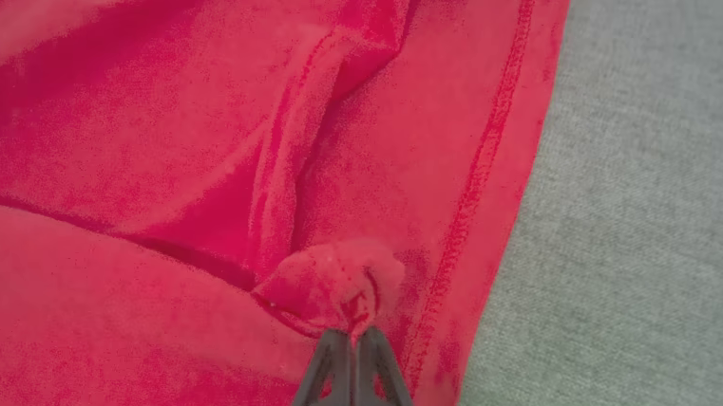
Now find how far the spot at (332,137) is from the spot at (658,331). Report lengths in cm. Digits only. 11
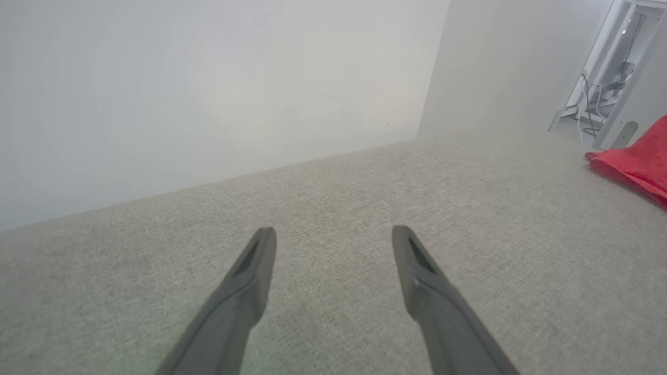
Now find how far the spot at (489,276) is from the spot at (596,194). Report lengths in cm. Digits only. 18
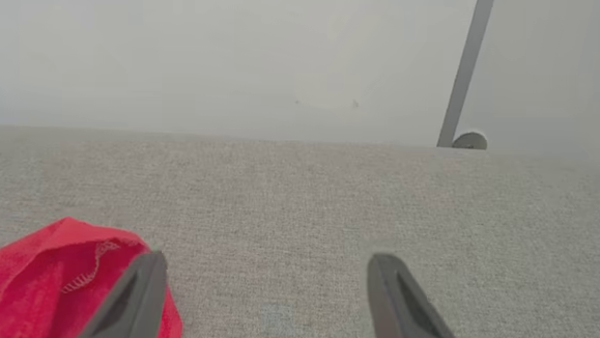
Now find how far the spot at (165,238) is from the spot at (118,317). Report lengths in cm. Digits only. 20
